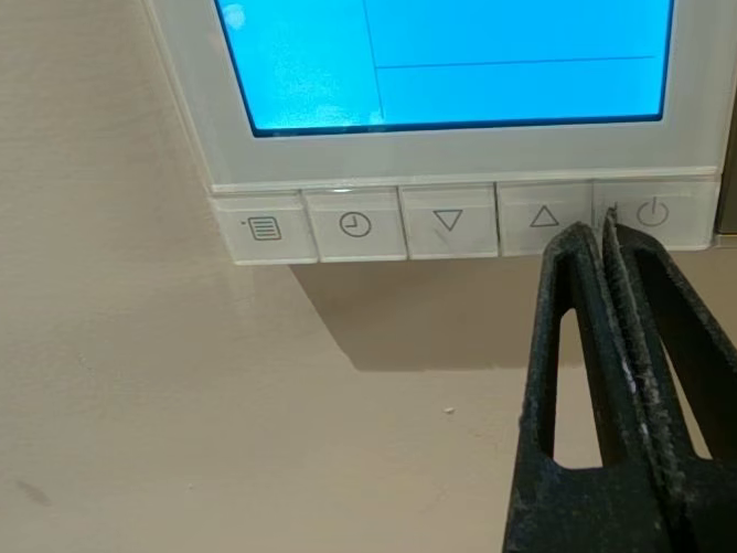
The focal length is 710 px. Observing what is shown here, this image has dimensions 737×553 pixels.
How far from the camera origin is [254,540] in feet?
0.708

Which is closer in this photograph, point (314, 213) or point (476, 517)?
point (314, 213)

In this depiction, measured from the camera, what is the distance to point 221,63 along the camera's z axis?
0.110 metres

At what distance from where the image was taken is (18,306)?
0.170 meters

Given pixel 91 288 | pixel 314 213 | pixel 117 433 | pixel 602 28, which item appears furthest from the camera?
pixel 117 433

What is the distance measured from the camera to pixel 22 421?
19.4cm

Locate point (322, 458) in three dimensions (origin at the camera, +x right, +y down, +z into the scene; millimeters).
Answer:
(-11, 47, 189)

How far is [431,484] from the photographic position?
0.622 feet

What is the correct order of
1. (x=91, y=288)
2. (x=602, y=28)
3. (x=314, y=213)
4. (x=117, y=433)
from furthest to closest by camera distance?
1. (x=117, y=433)
2. (x=91, y=288)
3. (x=314, y=213)
4. (x=602, y=28)

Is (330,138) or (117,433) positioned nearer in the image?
(330,138)

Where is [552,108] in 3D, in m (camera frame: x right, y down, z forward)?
(0.028, -0.025, 0.105)

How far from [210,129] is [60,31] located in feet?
0.111

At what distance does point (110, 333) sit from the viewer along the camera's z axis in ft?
0.561

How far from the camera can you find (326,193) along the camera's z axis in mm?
120

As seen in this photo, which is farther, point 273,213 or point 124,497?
point 124,497

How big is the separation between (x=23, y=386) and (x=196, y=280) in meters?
0.059

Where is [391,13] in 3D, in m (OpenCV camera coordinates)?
(0.004, -0.037, 0.102)

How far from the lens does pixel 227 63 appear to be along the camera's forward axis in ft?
0.360

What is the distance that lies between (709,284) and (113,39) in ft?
0.389

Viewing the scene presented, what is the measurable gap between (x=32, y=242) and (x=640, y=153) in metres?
0.121

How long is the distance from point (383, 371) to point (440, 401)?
0.016 meters

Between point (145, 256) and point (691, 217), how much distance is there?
107mm

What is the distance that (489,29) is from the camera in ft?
0.328
